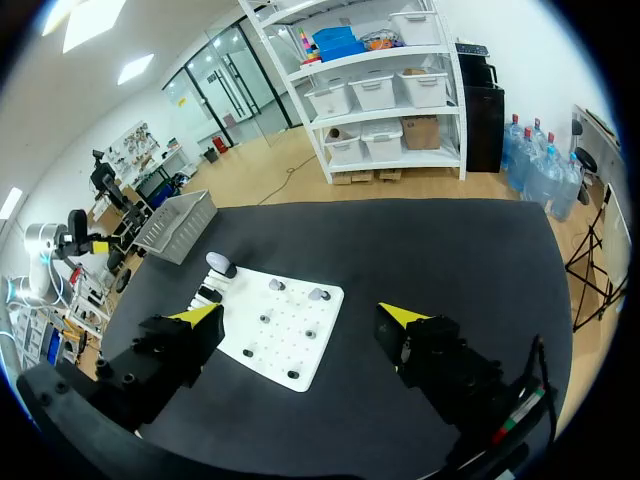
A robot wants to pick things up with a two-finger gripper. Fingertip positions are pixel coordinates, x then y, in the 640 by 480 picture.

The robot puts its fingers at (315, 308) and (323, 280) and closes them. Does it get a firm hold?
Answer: Yes

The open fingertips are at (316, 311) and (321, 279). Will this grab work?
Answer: Yes

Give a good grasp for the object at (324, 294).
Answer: [[317, 304], [321, 284]]

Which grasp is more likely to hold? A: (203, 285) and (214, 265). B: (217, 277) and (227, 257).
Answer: B

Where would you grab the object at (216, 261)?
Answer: [[218, 277], [227, 256]]

